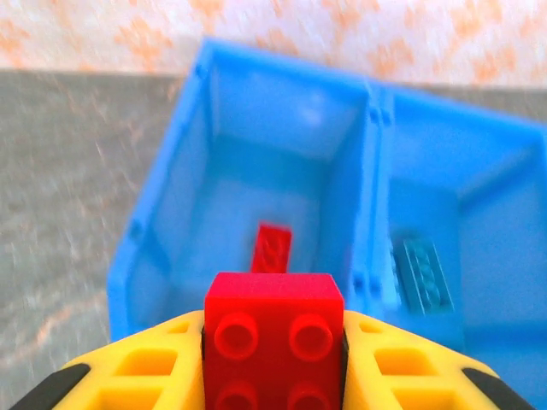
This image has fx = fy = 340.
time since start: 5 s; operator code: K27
> Need the farther of the spot at pixel x=53, y=167 and the spot at pixel x=460, y=72 from the camera. Reply in plain English.
The spot at pixel x=460, y=72.
> Tell me the distance between the camera and the teal brick near x=421, y=273. Reply in plain English.
Close to 12.2 inches.
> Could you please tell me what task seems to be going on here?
The gripper seems to be sorting toy bricks into blue bins by colour.
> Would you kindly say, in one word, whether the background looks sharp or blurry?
Blurry
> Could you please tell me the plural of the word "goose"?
The plural of "goose" is "geese".
> How much more distant from the viewpoint is the bin near x=154, y=231 than the red brick near x=273, y=320? Reply in plain English.
About 6.0 inches further away.
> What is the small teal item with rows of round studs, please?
A toy building brick
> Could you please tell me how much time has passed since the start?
It has been 5 s since the start.
